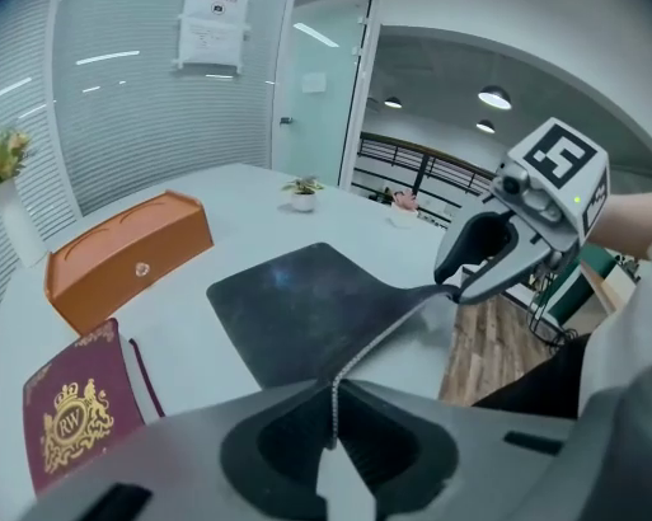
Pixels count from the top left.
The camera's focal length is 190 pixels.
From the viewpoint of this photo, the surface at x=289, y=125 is two thousand thirty-three millimetres away.
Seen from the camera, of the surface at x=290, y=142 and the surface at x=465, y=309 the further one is the surface at x=290, y=142.
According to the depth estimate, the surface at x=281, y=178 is six hundred seventy-six millimetres from the camera.
